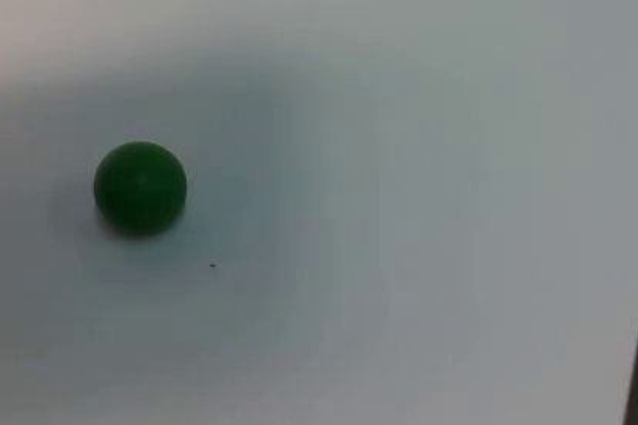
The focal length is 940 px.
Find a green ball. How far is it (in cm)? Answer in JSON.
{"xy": [141, 180], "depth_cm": 44.4}
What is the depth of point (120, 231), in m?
0.469
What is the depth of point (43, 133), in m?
0.511
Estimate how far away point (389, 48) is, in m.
0.553
